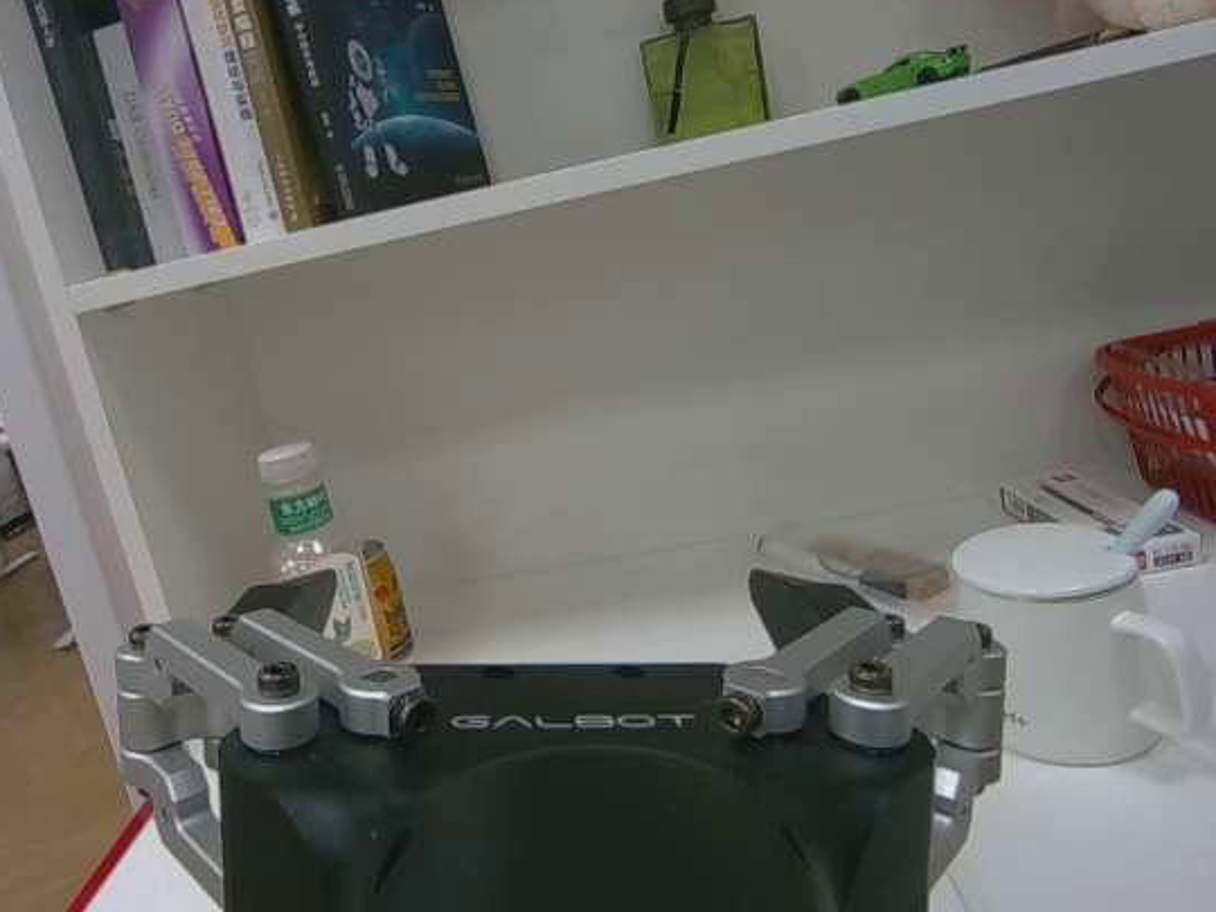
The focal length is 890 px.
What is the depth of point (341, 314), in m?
0.782
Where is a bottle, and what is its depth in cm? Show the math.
Pixel: (703, 68)
Opposite edges: (644, 72), (760, 51)
Apparent size = sqrt((760 - 644)^2 + (72 - 51)^2) = 118 px
Real size: about 8.7 cm
Distance = focal length * real size / apparent size = 890 * 8.7 / 118 = 65.6 cm
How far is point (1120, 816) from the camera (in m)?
0.395
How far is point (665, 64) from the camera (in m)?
0.676
